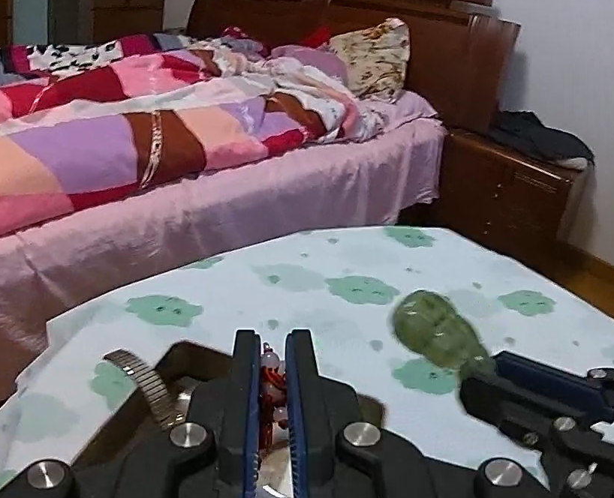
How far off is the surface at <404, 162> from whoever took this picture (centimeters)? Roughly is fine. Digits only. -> 154
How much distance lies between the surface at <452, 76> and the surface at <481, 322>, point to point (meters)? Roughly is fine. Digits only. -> 1.55
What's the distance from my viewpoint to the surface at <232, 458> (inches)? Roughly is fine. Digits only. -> 3
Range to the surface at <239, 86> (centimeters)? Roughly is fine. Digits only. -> 138
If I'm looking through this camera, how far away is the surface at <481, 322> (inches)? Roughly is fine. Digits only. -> 17
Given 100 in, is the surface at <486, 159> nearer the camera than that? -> Yes
